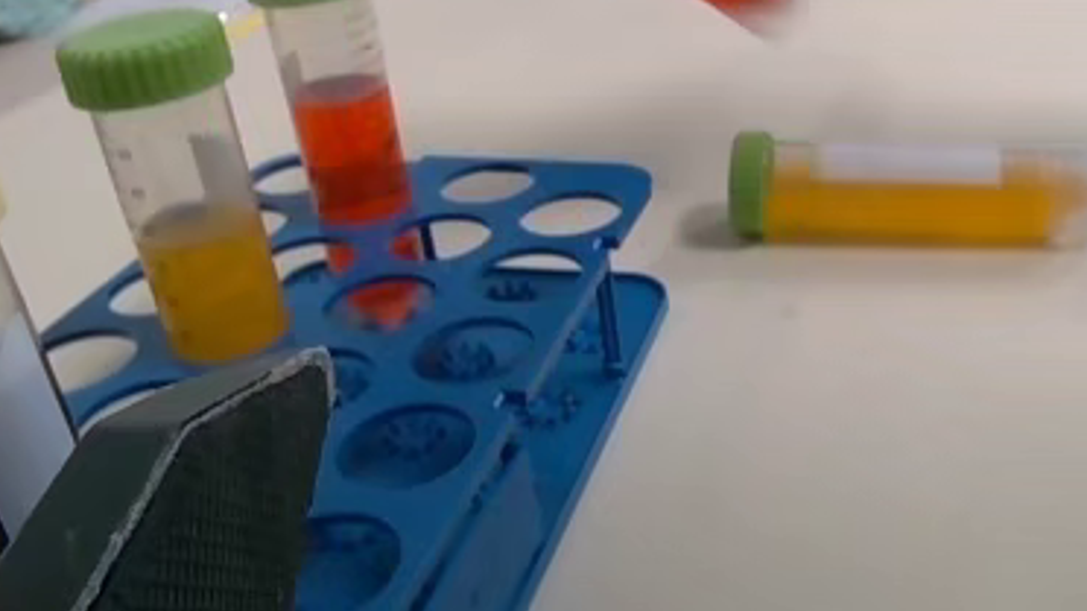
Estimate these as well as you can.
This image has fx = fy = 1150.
Tell me the actual length of the yellow tube seen at [828, 194]. Use cm. Just the number.
Answer: 11.4
What's the length of the vector from the yellow tube seen at [828, 194] to the blue rack seen at [477, 413]? Use cm. Just the number.
Answer: 17.6
Tell me the distance from the viewpoint to the blue rack. Use cm. Just the number.
Answer: 23.7
Work out how far the yellow tube seen at [828, 194] is from the camera's viewpoint. Use cm. Just the number.
Answer: 37.3
Teleop here, how wide is the yellow tube seen at [828, 194] so I can set the jaws? Use cm. Just the number.
Answer: 3.1
